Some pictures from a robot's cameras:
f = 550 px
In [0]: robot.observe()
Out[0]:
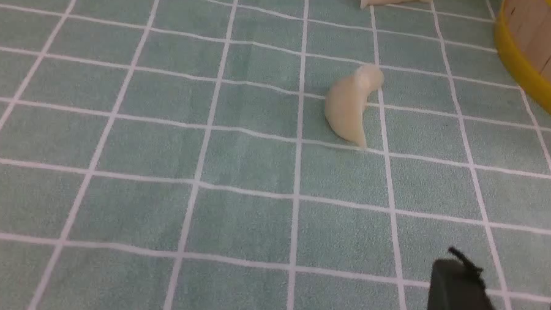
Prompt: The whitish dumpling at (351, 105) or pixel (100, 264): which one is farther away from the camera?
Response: whitish dumpling at (351, 105)

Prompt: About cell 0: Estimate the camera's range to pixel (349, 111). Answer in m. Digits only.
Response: 0.299

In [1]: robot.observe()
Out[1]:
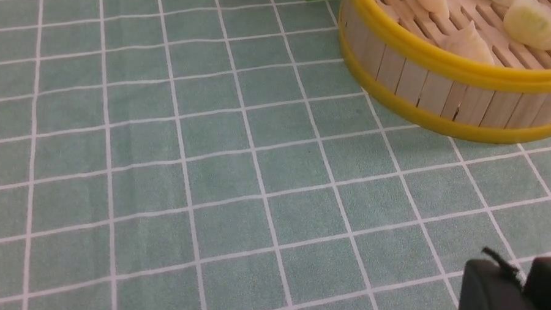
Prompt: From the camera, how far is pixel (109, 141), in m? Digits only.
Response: 0.390

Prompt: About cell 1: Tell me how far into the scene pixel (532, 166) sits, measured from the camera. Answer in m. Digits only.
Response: 0.386

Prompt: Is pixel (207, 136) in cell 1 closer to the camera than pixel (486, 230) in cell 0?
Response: no

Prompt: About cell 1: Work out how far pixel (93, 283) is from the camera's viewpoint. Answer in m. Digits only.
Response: 0.324

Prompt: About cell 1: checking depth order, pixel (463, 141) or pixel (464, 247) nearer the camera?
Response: pixel (464, 247)

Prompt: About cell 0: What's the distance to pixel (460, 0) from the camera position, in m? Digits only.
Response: 0.429

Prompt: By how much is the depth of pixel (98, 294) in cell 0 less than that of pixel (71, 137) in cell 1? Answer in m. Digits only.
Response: 0.172

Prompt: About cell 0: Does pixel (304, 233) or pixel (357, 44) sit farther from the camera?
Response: pixel (357, 44)

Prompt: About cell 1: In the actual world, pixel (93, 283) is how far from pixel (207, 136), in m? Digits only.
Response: 0.126

